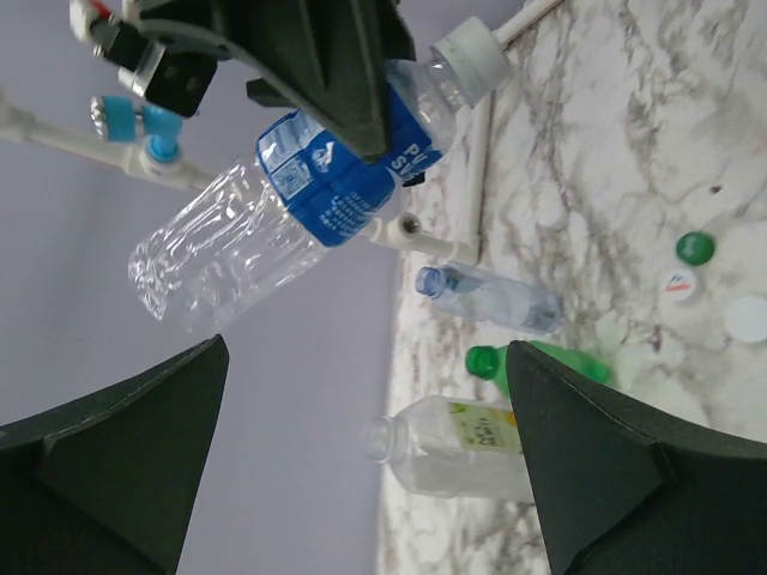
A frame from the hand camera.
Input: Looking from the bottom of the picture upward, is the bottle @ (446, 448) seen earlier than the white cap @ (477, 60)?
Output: yes
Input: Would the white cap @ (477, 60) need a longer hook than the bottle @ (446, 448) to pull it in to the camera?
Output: no
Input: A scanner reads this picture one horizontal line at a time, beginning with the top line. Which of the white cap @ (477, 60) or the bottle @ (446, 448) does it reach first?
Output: the white cap
